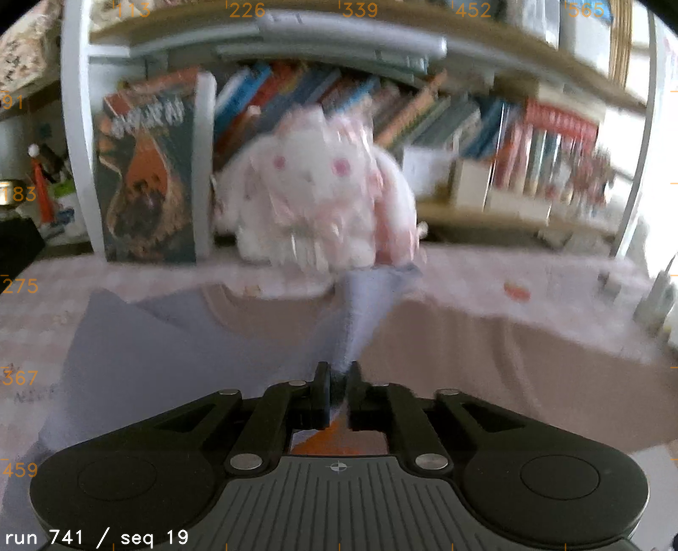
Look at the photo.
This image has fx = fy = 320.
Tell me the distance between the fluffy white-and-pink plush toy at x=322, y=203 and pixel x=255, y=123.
about 184 mm
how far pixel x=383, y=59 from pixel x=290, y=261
about 271 mm
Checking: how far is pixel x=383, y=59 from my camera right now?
about 305 mm
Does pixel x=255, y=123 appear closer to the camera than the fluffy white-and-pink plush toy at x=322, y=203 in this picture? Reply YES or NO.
NO
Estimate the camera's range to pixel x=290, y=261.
about 332 mm
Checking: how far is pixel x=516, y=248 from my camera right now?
about 440 mm
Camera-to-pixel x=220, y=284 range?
about 294 mm
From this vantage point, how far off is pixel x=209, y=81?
about 283 mm
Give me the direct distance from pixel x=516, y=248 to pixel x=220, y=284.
about 425 mm
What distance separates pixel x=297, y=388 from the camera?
about 98 mm
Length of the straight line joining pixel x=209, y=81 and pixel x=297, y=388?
about 359 mm
